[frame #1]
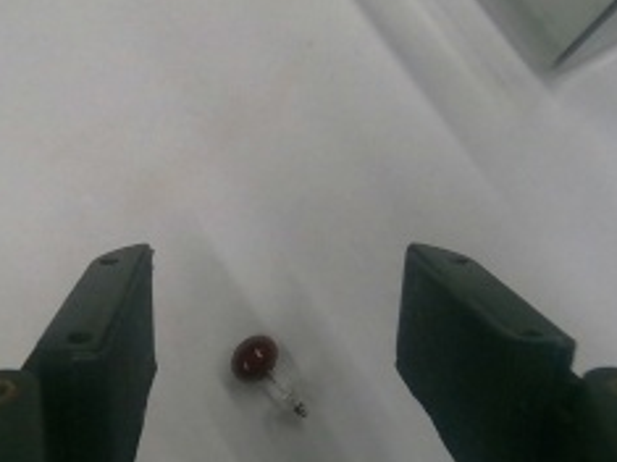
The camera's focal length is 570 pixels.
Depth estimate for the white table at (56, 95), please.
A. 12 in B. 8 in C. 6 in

C. 6 in

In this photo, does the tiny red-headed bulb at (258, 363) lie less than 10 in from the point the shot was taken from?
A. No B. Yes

B. Yes

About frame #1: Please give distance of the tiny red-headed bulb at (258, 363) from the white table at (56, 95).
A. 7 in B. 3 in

B. 3 in

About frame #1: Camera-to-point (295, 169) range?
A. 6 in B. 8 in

A. 6 in

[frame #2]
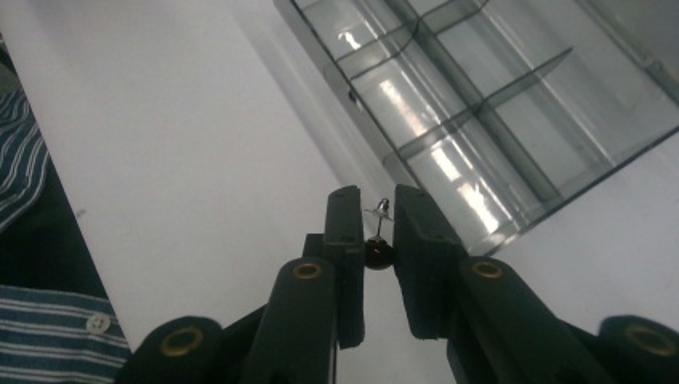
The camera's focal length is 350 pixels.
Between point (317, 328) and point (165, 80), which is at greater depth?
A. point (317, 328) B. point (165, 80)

B. point (165, 80)

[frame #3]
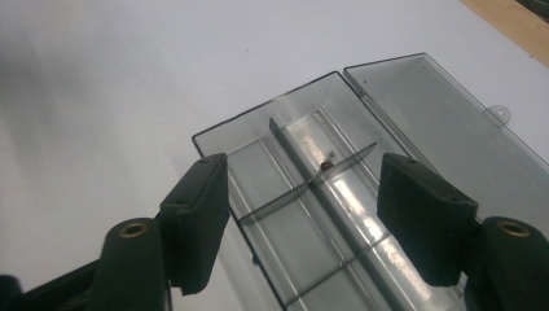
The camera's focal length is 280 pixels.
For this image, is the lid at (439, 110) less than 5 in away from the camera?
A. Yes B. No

B. No

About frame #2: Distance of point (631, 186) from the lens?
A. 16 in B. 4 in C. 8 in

C. 8 in

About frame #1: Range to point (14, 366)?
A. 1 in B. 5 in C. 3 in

B. 5 in

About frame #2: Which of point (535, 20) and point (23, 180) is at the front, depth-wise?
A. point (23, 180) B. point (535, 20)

B. point (535, 20)

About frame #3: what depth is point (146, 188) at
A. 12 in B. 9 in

B. 9 in

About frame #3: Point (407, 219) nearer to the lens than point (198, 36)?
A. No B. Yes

B. Yes

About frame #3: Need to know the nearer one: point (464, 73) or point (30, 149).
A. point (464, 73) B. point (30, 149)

B. point (30, 149)

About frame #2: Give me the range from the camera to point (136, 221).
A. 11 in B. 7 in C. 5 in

B. 7 in

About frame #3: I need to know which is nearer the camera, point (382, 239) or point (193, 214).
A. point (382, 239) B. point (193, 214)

B. point (193, 214)

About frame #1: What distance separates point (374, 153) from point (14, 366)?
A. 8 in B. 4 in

B. 4 in

